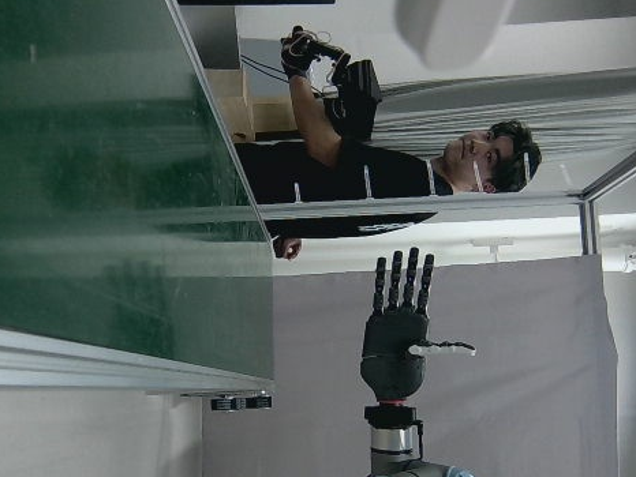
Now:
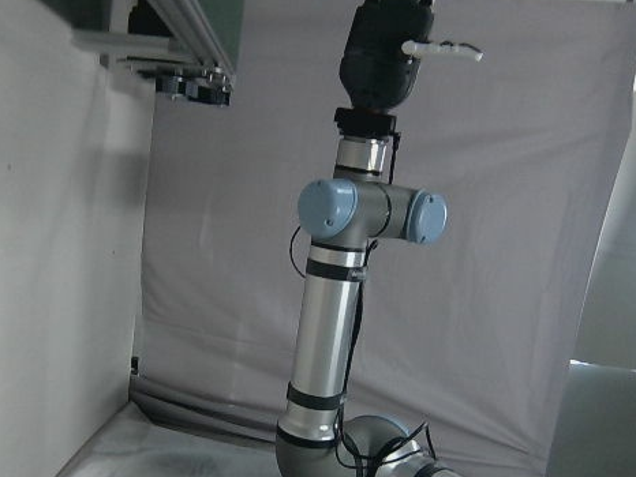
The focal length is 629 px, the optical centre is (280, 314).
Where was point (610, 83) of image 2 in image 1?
[588, 322]
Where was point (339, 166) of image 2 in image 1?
[374, 450]
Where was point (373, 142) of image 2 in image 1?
[400, 430]
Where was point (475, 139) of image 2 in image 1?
[484, 385]
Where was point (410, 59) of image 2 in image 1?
[417, 357]
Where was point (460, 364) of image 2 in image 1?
out of view
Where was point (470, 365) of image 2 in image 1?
out of view
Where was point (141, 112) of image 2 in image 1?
[193, 409]
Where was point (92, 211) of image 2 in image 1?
out of view
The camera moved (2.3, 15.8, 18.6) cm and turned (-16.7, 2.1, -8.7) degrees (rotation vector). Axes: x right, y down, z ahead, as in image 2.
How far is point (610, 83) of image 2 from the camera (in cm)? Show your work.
Match in image 1: (588, 322)
Lens distortion: small
With the camera's turn undone = (588, 322) rotated by (16.7, -2.1, 8.7) degrees = (577, 183)
Disparity in y = 183 - 83 = 100 px
Pixels from centre = 183 - 314 = -131 px
Depth = (focal length * move down - pixels from centre * move ahead) / disparity = (629 * 15.8 - (-131) * 18.6) / 100 = (9938.2 - (-2436.6)) / 100 = 12374.8 / 100 = 123.7 cm
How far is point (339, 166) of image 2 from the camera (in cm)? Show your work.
Match in image 1: (374, 450)
Lens distortion: small
With the camera's turn undone = (374, 450) rotated by (16.7, -2.1, 8.7) degrees = (341, 276)
Disparity in y = 276 - 166 = 110 px
Pixels from centre = 276 - 314 = -38 px
Depth = (focal length * move down - pixels from centre * move ahead) / disparity = (629 * 15.8 - (-38) * 18.6) / 110 = (9938.2 - (-706.8)) / 110 = 10645 / 110 = 96.8 cm
